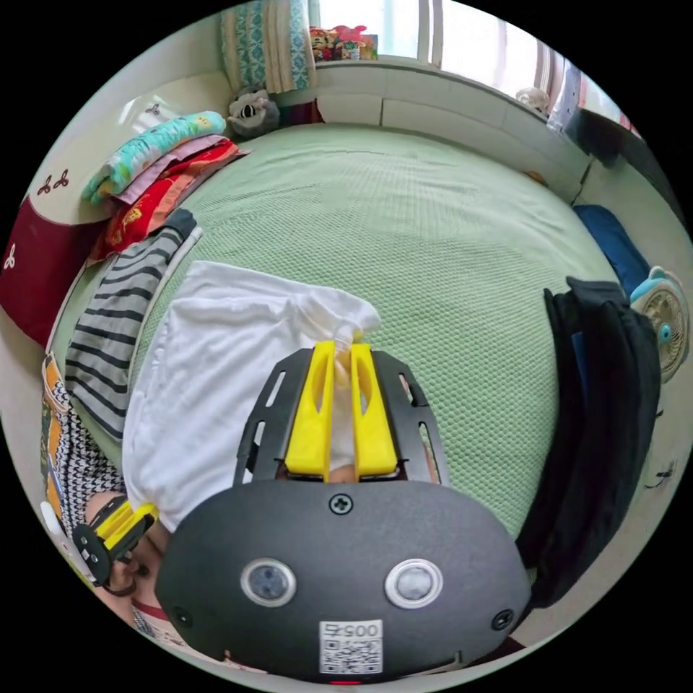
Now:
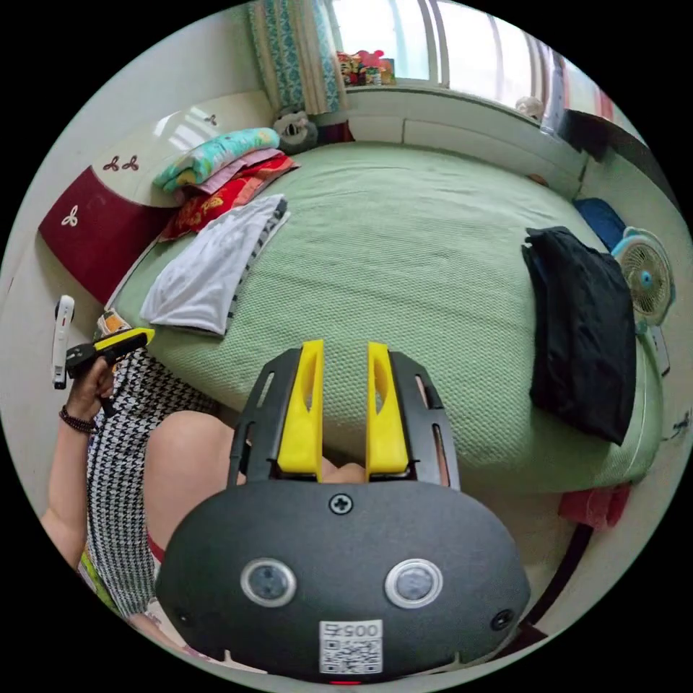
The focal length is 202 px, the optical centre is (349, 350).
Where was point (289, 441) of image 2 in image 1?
moved
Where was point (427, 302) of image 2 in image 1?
hidden
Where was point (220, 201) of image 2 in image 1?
[139, 213]
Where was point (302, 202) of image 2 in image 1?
[226, 207]
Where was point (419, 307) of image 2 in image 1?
hidden
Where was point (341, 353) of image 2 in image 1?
hidden
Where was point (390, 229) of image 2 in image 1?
[342, 258]
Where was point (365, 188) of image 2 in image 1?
[317, 180]
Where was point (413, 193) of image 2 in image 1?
[386, 189]
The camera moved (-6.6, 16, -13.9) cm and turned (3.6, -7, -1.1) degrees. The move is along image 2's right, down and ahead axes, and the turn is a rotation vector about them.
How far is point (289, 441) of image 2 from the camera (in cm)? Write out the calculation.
In image 1: it moved, so can't triangulate
Estimated depth ~ 6.6 cm
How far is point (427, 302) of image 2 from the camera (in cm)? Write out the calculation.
In image 1: hidden, so can't triangulate
Estimated depth ~ 29.8 cm
